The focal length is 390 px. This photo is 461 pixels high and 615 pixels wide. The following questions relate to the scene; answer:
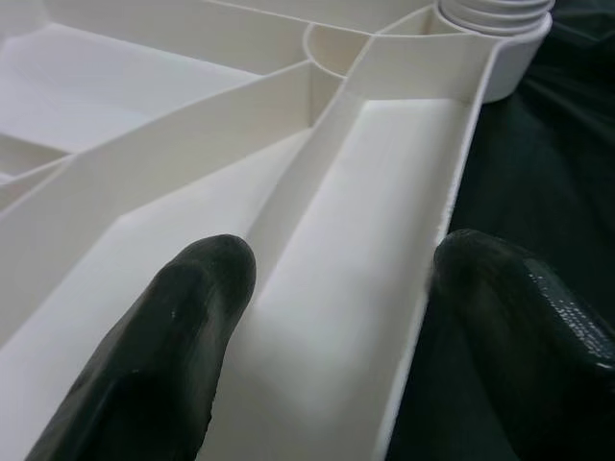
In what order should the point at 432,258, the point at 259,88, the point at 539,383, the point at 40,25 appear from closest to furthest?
1. the point at 539,383
2. the point at 432,258
3. the point at 259,88
4. the point at 40,25

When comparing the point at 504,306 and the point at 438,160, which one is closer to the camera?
the point at 504,306

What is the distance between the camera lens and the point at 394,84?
7.58 inches

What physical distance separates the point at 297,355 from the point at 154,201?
11.2 centimetres

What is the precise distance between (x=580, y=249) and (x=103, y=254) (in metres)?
0.195

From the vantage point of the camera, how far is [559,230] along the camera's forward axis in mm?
161

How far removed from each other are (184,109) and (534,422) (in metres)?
0.159

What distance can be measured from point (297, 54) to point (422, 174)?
0.087 meters

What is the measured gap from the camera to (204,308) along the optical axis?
6.9cm

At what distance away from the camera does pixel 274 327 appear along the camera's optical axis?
0.415 ft

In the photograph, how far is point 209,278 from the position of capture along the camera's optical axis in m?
0.075

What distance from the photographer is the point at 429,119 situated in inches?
7.48

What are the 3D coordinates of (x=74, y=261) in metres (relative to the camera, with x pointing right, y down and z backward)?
(-0.097, 0.014, -0.156)

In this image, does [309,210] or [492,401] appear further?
[309,210]

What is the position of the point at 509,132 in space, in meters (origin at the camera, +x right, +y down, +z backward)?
(0.105, -0.051, -0.206)

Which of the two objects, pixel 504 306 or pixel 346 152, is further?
pixel 346 152

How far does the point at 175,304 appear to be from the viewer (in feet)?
0.207

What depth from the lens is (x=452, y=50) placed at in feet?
0.585

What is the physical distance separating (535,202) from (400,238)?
0.233 ft

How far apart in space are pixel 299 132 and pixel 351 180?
3.5 cm

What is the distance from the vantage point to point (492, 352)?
7.4 centimetres

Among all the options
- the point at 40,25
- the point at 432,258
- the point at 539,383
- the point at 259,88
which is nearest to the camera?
the point at 539,383

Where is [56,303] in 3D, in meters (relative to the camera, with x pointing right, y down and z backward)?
(-0.096, 0.028, -0.145)
